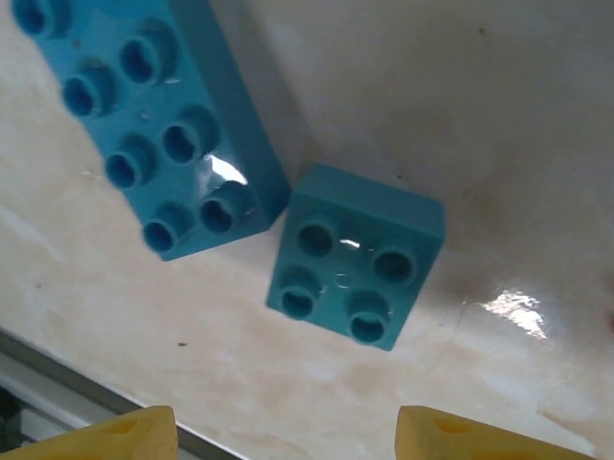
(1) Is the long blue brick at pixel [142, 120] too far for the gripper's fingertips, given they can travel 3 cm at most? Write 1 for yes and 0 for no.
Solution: 1
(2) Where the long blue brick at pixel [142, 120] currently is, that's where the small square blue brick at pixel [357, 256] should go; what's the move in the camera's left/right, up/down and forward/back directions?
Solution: 4.4 cm to the left, 2.8 cm up, 0.1 cm back
